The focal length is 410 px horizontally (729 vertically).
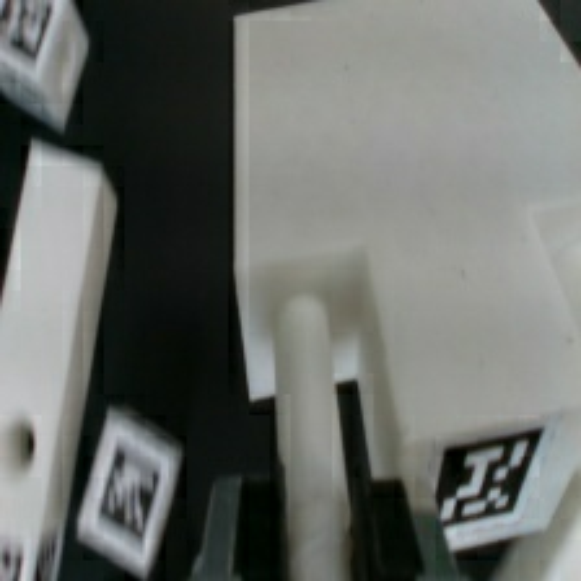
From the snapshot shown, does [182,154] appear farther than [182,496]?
Yes

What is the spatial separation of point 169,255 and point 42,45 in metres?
0.077

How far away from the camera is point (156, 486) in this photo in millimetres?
186

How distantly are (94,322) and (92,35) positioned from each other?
9.0cm

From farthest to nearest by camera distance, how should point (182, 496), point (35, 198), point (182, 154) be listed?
point (182, 154) → point (182, 496) → point (35, 198)

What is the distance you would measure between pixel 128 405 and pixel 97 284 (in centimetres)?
3.6

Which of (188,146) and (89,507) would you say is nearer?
(89,507)

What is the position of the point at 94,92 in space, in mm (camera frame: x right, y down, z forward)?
(-105, -57, 217)

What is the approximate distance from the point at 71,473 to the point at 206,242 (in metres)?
0.087

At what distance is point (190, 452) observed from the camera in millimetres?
202

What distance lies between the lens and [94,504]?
0.180m

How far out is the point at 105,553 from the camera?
18.7 centimetres

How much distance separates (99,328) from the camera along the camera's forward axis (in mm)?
203

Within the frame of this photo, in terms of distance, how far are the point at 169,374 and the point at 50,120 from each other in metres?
0.094

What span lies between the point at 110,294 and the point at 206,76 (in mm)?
83

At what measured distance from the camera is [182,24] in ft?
0.750

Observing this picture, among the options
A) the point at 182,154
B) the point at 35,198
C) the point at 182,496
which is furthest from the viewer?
the point at 182,154

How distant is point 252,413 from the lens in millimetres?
209

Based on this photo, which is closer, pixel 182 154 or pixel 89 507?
pixel 89 507

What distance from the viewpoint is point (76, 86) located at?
0.699 ft

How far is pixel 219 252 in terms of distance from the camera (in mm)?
216

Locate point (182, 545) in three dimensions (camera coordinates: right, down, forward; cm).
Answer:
(-5.4, 7.0, 19.7)

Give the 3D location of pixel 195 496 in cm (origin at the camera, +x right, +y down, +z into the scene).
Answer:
(-4.8, 5.8, 20.1)
